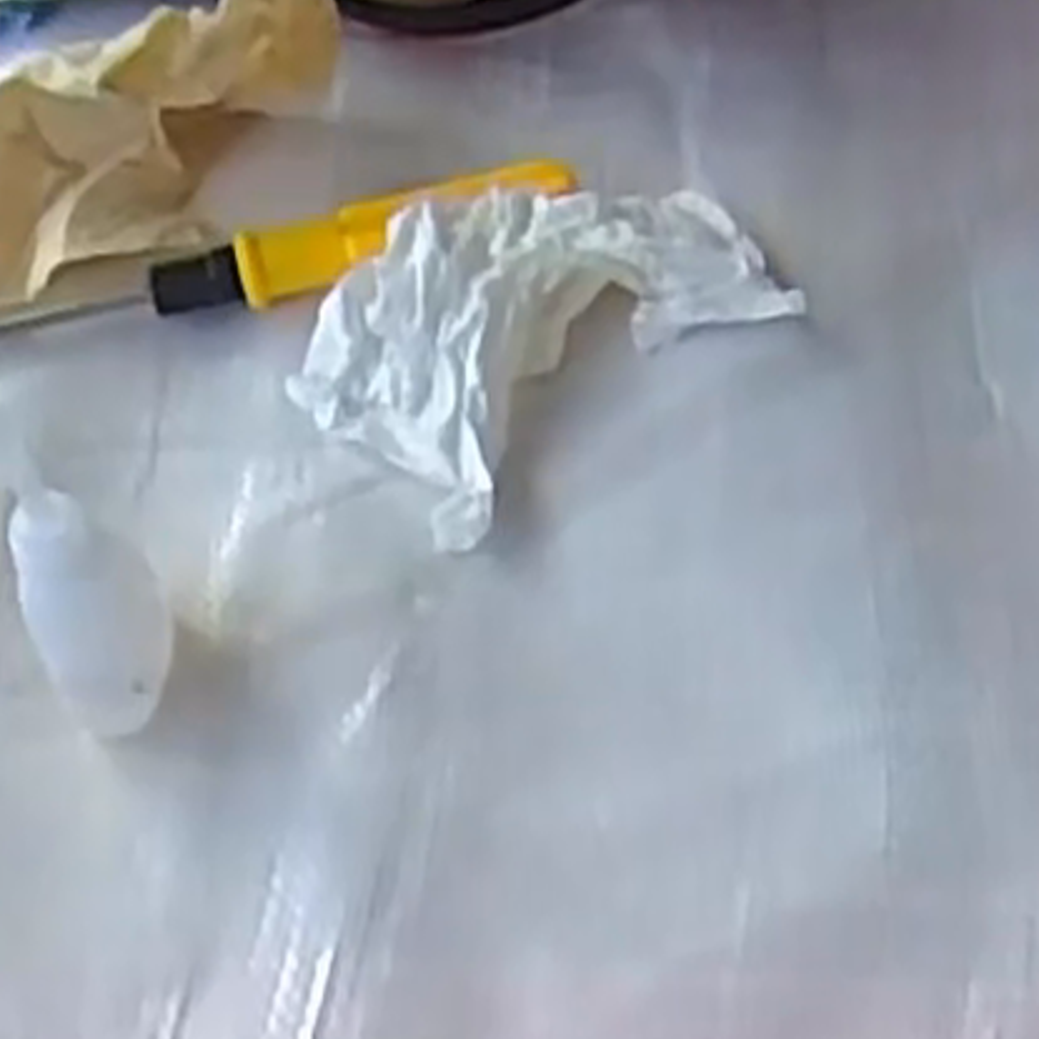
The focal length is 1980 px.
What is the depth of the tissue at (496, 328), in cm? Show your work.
Edges: (340, 445), (698, 192)
Physical size ≈ 9.8 cm
Apparent size = √((698 − 340)² + (445 − 192)²) = 438 px
Distance = focal length × physical size ÷ apparent size = 1980 × 9.8 ÷ 438 = 44.3 cm
